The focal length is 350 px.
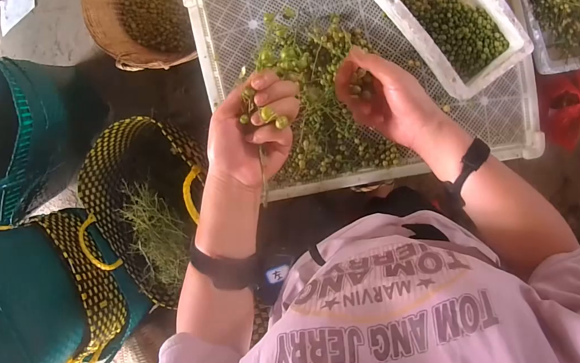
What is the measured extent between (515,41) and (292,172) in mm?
642

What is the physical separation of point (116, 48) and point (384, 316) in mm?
1064

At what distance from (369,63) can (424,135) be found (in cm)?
9.6

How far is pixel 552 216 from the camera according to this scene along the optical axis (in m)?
0.286

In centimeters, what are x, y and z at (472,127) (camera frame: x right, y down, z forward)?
(46.2, -14.3, 78.3)

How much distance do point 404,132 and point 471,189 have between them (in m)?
0.097

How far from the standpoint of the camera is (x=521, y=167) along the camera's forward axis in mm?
1174

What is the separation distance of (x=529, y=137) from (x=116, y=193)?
1453mm

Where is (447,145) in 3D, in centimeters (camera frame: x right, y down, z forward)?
(16.7, -4.0, 34.0)

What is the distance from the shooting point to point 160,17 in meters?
1.031

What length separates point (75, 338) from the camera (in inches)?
34.72

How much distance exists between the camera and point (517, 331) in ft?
0.556

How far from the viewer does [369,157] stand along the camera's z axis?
2.757 feet

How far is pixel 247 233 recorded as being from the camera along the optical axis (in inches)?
14.63

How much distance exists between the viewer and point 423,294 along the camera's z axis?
219mm

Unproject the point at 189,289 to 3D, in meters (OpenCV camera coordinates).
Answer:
(-0.116, 0.123, 0.372)

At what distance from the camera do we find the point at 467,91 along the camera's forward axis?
2.192 feet

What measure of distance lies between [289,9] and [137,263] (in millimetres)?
1020
